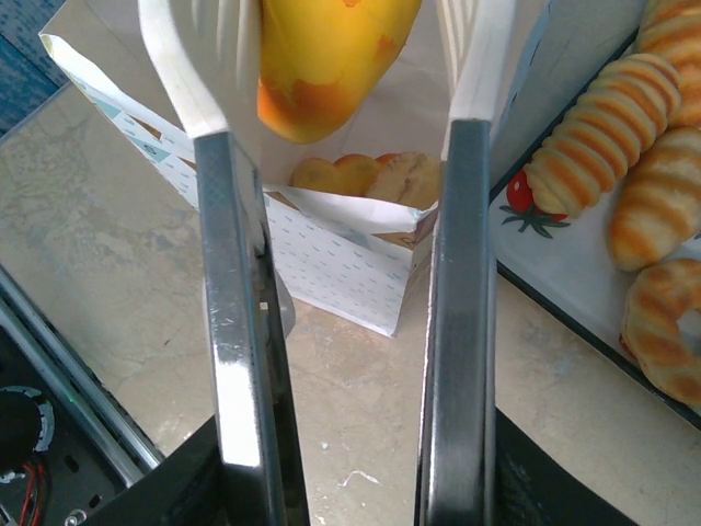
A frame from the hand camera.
> Rotate the picture 90 degrees clockwise: which edge, top or bottom, is the croissant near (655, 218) now closer to?
A. top
B. bottom
B.
> Suppose you trimmed away the left half of the picture. Would most of the croissant remain?
A. no
B. yes
B.
